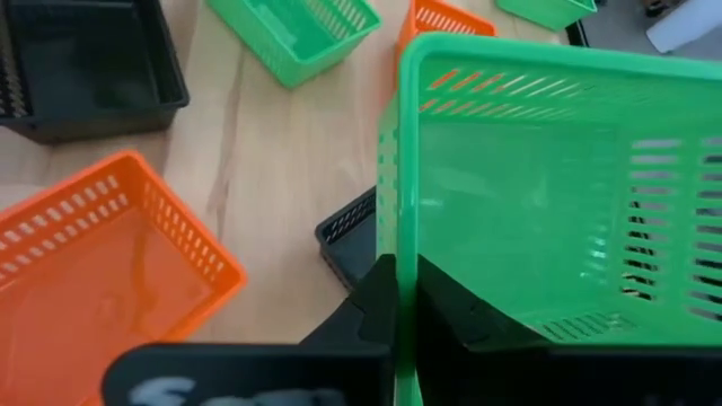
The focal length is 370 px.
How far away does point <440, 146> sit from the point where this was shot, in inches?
6.0 inches
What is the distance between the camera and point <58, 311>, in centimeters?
22.6 centimeters
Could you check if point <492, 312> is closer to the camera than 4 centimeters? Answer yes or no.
no
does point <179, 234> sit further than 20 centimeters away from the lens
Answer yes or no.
yes
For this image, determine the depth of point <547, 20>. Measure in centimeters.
55.2 centimeters
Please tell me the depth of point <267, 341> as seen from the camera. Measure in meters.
0.267 meters
